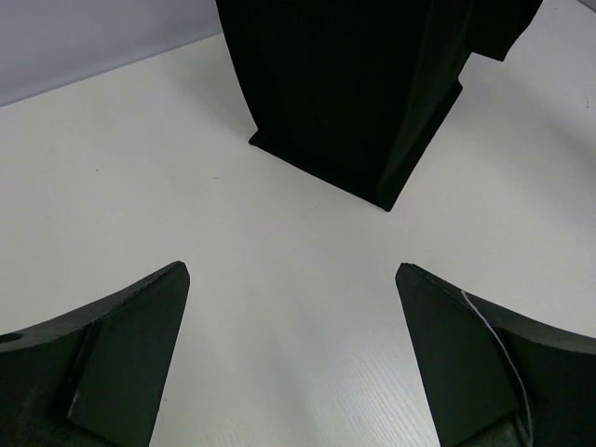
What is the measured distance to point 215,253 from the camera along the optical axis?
418mm

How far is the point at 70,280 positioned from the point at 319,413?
30.8 centimetres

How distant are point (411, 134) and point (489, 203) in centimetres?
14.7

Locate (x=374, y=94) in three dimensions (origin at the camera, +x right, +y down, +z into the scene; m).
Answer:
(0.064, -0.113, 0.308)

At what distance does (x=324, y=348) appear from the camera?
36.7 centimetres

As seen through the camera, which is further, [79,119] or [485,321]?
[79,119]

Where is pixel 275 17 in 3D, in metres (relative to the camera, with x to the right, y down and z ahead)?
(-0.020, -0.174, 0.299)

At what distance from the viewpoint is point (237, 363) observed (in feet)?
1.186

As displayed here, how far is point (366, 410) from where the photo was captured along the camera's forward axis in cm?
34.0

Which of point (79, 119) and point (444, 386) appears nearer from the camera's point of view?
point (444, 386)

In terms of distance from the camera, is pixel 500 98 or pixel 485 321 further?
pixel 500 98

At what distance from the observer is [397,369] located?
35.6cm

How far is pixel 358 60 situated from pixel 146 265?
0.310m

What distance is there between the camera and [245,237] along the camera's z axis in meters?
0.427

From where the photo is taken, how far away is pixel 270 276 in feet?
1.326

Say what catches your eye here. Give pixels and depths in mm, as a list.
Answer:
- bag [345, 93]: 326 mm

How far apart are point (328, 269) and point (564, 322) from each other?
0.252 meters

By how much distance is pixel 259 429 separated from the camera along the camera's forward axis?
1.097ft
